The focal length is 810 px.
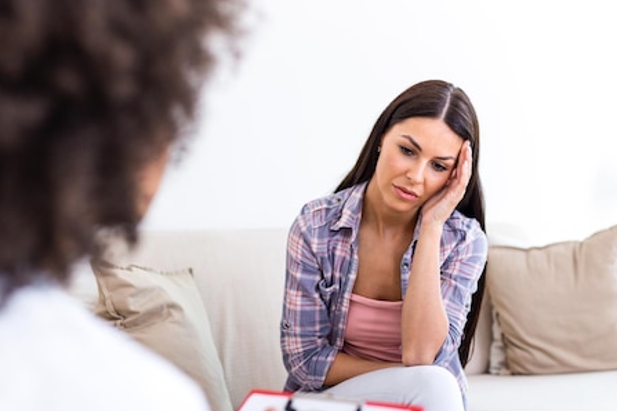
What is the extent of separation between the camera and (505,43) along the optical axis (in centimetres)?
313

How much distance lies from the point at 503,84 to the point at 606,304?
3.37 ft

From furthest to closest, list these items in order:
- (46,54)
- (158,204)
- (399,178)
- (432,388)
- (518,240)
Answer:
(518,240), (158,204), (399,178), (432,388), (46,54)

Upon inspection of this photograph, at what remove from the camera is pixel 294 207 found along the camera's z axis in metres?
2.59

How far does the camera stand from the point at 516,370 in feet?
7.95

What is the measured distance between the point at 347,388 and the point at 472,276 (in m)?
0.43

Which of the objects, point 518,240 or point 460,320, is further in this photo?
point 518,240

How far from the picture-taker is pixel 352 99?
8.86 feet

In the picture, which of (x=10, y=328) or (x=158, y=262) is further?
(x=158, y=262)

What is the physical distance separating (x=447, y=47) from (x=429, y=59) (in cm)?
11

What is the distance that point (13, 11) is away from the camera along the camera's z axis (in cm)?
49

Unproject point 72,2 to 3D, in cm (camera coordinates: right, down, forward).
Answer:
(-14, -12, 50)

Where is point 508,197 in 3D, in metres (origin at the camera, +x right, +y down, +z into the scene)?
(0.79, -0.03, 3.17)

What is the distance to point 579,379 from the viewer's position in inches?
90.4

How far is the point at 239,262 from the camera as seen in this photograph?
83.2 inches

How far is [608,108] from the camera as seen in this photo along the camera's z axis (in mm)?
3511

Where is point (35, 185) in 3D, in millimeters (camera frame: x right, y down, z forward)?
(-171, -12, 516)

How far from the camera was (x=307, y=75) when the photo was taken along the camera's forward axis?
8.46ft

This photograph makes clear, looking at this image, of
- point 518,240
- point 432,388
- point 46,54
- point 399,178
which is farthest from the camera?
point 518,240

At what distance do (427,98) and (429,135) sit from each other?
84mm

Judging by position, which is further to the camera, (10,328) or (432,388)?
(432,388)

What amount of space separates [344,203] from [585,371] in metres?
1.06

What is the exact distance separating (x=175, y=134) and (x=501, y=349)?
2084 mm
